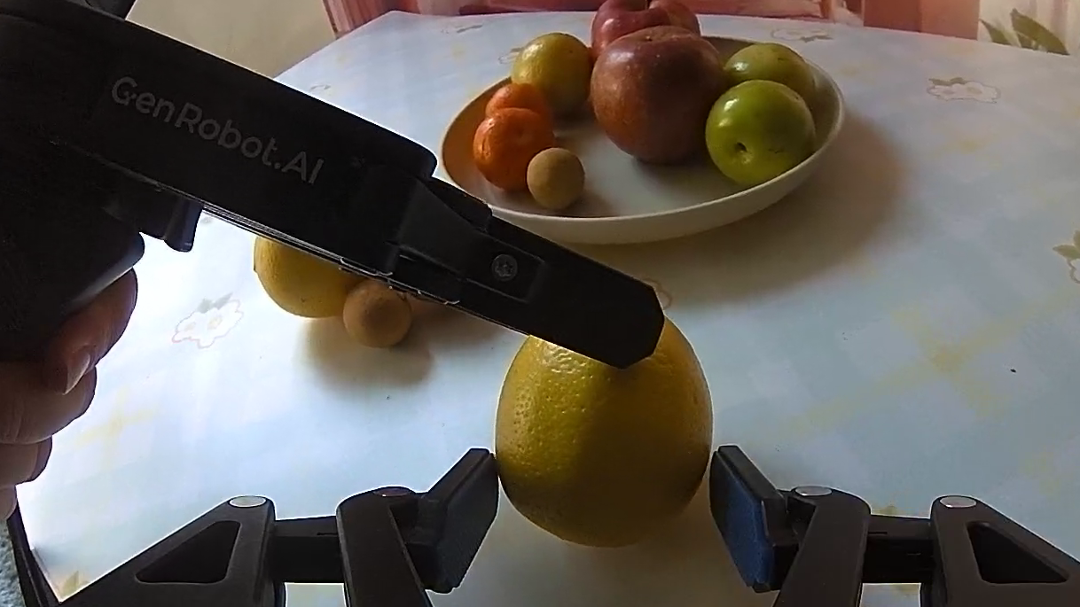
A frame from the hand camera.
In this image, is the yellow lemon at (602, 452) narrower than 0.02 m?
no
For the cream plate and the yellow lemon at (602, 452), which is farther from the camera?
the cream plate
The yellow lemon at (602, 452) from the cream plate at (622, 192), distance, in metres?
about 0.187 m
